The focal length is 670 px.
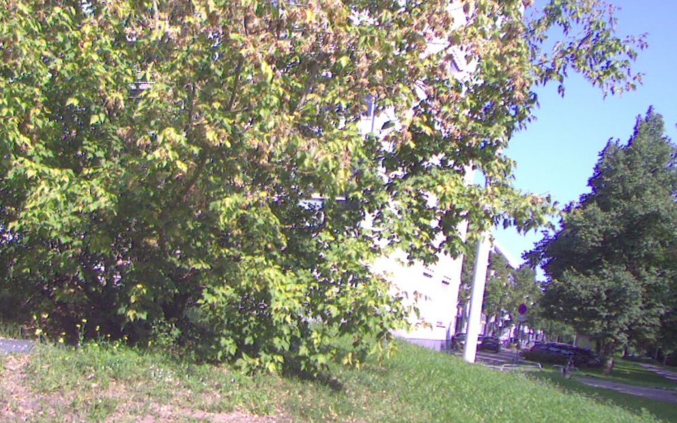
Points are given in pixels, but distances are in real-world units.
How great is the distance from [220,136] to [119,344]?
2381mm

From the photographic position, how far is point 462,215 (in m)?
7.87

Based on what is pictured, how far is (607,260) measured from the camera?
35.8m

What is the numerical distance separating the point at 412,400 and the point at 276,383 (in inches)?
59.2

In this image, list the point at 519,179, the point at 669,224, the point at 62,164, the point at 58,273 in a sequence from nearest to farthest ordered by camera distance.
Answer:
1. the point at 58,273
2. the point at 62,164
3. the point at 519,179
4. the point at 669,224

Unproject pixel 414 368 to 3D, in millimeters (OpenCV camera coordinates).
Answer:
(1009, 2035, 9208)

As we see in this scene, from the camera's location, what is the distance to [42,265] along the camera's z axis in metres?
5.76

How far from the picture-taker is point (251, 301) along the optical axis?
671 centimetres

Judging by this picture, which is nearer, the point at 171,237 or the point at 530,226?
the point at 171,237

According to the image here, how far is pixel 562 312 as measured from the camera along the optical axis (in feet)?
116

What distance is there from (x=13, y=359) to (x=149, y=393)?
43.6 inches

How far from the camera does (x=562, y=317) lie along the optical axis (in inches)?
1407

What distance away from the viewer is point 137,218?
5983mm

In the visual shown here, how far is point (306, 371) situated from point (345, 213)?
6.46ft

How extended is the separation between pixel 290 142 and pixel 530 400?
557cm

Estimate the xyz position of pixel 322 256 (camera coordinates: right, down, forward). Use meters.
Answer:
(-0.19, 0.49, 7.68)

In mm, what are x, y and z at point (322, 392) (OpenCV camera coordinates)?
(-148, 1603, 6149)

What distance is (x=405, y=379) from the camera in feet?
26.2

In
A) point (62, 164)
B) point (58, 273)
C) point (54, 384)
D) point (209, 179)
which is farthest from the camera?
point (62, 164)

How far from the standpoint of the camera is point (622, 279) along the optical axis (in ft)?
117

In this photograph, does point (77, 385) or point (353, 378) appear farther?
point (353, 378)

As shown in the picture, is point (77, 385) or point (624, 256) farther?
point (624, 256)

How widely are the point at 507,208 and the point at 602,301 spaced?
98.4 ft
